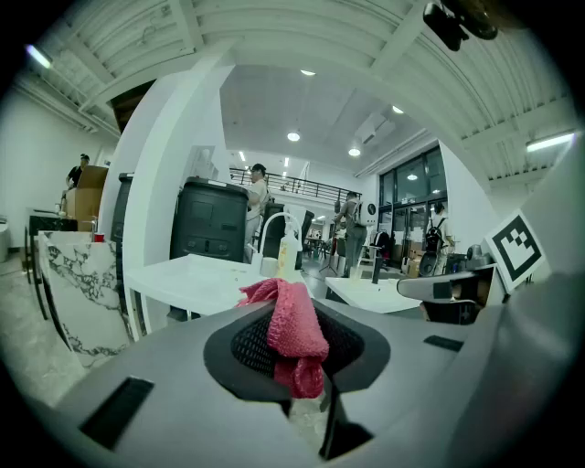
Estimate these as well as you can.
depth reading for point <316, 339>	2.9 inches
point <262, 268> camera distance	28.8 inches
depth order point <288, 303> vs point <283, 256> - farther	Point <283, 256>
point <326, 142> distance from viewpoint	223.2 inches
point <326, 142> / point <316, 339> distance	284.9 inches
sensor-to-point <366, 114> distance	149.0 inches
